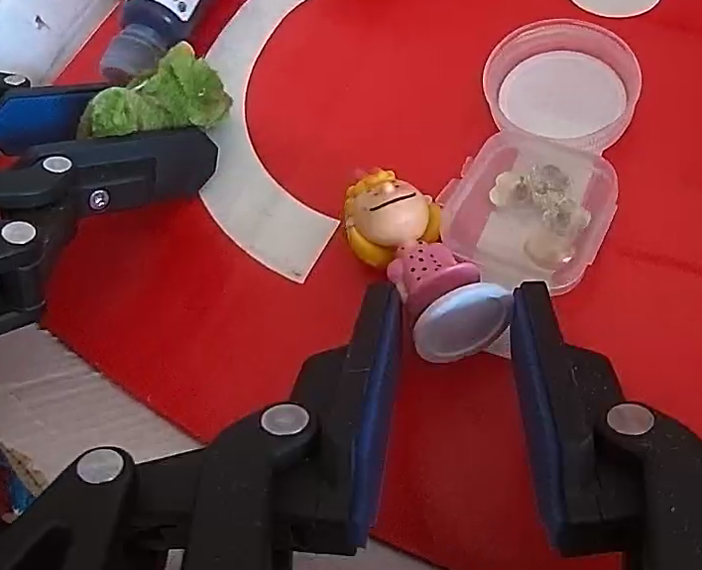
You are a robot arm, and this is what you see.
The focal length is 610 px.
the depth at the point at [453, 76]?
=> I'd estimate 6.3 inches.
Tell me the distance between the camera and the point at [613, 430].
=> Around 2.9 inches.
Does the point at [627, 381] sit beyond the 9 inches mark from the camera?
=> Nope
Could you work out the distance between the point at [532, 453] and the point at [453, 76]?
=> roughly 4.4 inches
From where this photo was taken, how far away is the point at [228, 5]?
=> Close to 7.7 inches.
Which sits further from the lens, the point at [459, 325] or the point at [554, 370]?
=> My answer is the point at [459, 325].
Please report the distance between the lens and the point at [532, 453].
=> Roughly 3.4 inches from the viewpoint.
